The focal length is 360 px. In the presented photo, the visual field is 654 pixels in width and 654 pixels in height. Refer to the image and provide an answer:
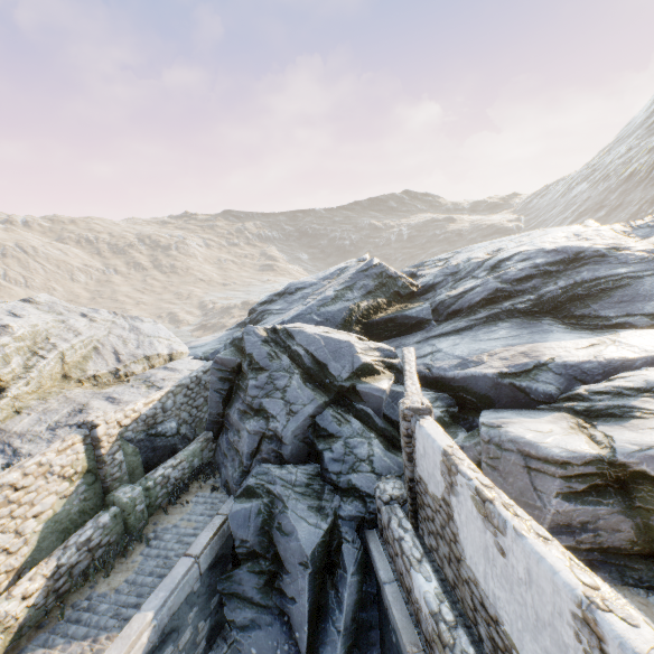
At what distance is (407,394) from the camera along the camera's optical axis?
384 inches

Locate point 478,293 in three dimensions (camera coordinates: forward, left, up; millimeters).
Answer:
(16533, -7088, 1539)

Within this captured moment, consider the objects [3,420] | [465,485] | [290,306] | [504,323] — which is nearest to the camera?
[465,485]

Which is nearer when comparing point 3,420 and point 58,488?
point 58,488

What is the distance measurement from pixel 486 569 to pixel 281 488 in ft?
17.5

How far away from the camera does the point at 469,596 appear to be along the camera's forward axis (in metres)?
6.57

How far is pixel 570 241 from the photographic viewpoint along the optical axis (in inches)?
701

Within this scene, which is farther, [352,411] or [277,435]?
[352,411]

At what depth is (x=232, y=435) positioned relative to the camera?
12413 mm

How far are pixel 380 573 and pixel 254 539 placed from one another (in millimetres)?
3418

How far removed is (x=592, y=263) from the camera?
15.7 meters

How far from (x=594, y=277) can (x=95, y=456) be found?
1927cm

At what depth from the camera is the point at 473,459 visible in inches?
393

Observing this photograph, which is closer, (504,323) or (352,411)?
(352,411)

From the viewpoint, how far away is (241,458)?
11333 mm

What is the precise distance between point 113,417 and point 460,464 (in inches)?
371

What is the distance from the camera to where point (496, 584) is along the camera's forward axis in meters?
5.57

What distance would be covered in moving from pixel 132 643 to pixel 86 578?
8.79ft

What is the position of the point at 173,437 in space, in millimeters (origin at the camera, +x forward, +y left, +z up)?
(12447, 5246, -3765)

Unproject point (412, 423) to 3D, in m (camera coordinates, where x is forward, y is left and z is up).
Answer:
(8.32, -1.99, -2.24)

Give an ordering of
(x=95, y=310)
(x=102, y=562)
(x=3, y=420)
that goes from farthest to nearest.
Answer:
(x=95, y=310) > (x=3, y=420) > (x=102, y=562)

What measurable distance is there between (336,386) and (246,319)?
14.0 metres

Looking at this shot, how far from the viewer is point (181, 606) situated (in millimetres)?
8369
